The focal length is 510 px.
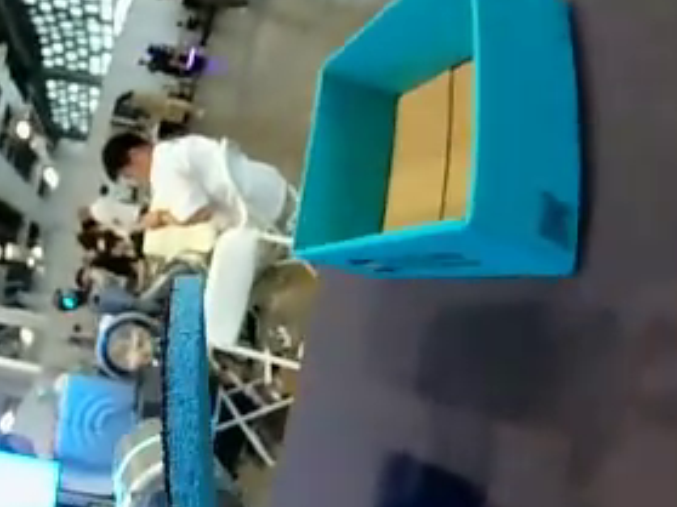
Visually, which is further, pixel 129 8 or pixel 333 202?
pixel 129 8

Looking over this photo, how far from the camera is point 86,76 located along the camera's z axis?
691.9cm

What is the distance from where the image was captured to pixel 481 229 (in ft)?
1.267

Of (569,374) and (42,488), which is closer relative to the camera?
(569,374)

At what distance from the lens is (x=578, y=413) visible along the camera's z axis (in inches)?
15.47

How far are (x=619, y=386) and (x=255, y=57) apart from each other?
5.260 meters

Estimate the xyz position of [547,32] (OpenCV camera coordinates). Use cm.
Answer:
(22.2, -22.4, 45.5)

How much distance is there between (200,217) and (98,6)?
6.328 m

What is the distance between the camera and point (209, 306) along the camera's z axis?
1.778m

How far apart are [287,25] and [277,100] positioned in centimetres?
86.8

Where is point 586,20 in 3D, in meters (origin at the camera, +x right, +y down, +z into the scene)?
(0.279, -0.252, 0.464)

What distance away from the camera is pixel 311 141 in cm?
72.1

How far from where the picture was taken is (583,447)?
0.377 meters

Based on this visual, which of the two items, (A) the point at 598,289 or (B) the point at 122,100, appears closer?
(A) the point at 598,289

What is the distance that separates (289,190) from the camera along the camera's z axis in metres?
2.391

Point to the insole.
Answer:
(185, 440)

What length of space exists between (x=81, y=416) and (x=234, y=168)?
72.77 inches

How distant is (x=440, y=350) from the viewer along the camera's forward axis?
0.591 meters
